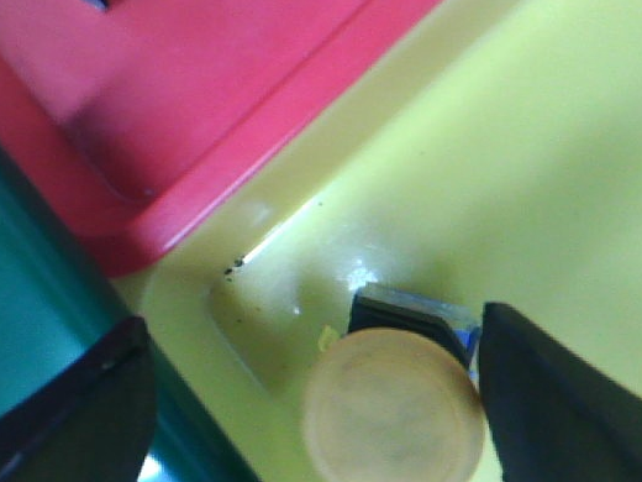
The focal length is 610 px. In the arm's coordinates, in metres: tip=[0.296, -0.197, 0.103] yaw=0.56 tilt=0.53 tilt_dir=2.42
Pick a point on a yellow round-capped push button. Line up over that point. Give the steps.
Yellow round-capped push button: pixel (394, 413)
Going straight down, the gripper lands at: (324, 357)
Error right in the image ~ 0.013 m
Error up in the image ~ -0.009 m
Image right, in the arm's axes = (cos(yaw), sin(yaw)) = (cos(0.56), sin(0.56)) = (0.847, 0.531)
Image up, in the arm's axes = (-sin(yaw), cos(yaw)) = (-0.531, 0.847)
Move = error right * image right + error up * image up = 0.013 * (0.847, 0.531) + (-0.009) * (-0.531, 0.847) = (0.016, -0.001) m
Goal = tip + move = (0.296, -0.197) + (0.016, -0.001) = (0.312, -0.198) m
Length of the move = sqrt(0.016**2 + (-0.001)**2) = 0.016 m
Already lined up (within 0.02 m)? 0.016 < 0.02, so yes
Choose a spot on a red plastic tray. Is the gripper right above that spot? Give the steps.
Red plastic tray: pixel (275, 45)
Going straight down, the gripper lands at: (324, 357)
Error right in the image ~ -0.027 m
Error up in the image ~ 0.095 m
Image right, in the arm's axes = (cos(yaw), sin(yaw)) = (cos(0.56), sin(0.56)) = (0.847, 0.531)
Image up, in the arm's axes = (-sin(yaw), cos(yaw)) = (-0.531, 0.847)
Move = error right * image right + error up * image up = -0.027 * (0.847, 0.531) + 0.095 * (-0.531, 0.847) = (-0.073, 0.066) m
Goal = tip + move = (0.296, -0.197) + (-0.073, 0.066) = (0.223, -0.131) m
Length of the move = sqrt((-0.073)**2 + 0.066**2) = 0.098 m
Lined up (within 0.02 m)? 0.098 >= 0.02, so no
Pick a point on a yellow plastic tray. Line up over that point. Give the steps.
Yellow plastic tray: pixel (572, 143)
Going straight down, the gripper lands at: (324, 357)
Error right in the image ~ 0.067 m
Error up in the image ~ 0.056 m
Image right, in the arm's axes = (cos(yaw), sin(yaw)) = (cos(0.56), sin(0.56)) = (0.847, 0.531)
Image up, in the arm's axes = (-sin(yaw), cos(yaw)) = (-0.531, 0.847)
Move = error right * image right + error up * image up = 0.067 * (0.847, 0.531) + 0.056 * (-0.531, 0.847) = (0.027, 0.083) m
Goal = tip + move = (0.296, -0.197) + (0.027, 0.083) = (0.323, -0.114) m
Length of the move = sqrt(0.027**2 + 0.083**2) = 0.087 m
Already lined up (within 0.02 m)? 0.087 >= 0.02, so no
